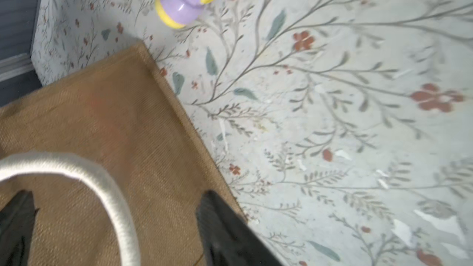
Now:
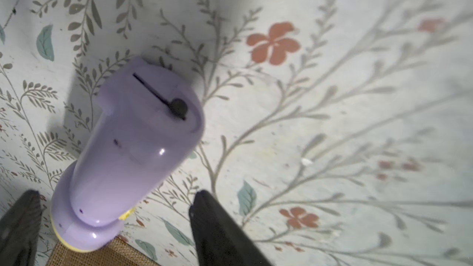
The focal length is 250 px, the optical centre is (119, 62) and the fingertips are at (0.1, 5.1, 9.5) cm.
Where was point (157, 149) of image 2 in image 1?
out of view
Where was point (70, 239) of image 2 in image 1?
[167, 4]
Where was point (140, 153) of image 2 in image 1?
out of view
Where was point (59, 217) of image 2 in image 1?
out of view
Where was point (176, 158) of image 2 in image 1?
out of view
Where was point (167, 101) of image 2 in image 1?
out of view
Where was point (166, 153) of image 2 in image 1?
out of view
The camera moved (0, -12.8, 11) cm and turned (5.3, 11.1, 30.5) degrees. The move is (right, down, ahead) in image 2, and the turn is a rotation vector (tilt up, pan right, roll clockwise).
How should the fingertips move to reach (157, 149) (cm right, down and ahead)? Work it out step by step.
Same point in image 1: out of view, so can't triangulate
Depth ≈ 8.2 cm
Right of the camera ≈ 1.3 cm
Down from the camera ≈ 2.7 cm
Offset = (right, down, depth) − fingertips = (1.3, 2.7, 8.2) − (0.1, 5.1, 9.5) = (1.2, -2.4, -1.3) cm
Would closing now pinch that exact spot? no
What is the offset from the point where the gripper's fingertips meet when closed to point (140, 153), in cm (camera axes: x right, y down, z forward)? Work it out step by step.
Same point in image 1: out of view, so can't triangulate
Depth ≈ 8.3 cm
Right of the camera ≈ 0.7 cm
Down from the camera ≈ 2.8 cm
Offset = (right, down, depth) − fingertips = (0.7, 2.8, 8.3) − (0.1, 5.1, 9.5) = (0.6, -2.3, -1.2) cm
Would closing now pinch that exact spot? no
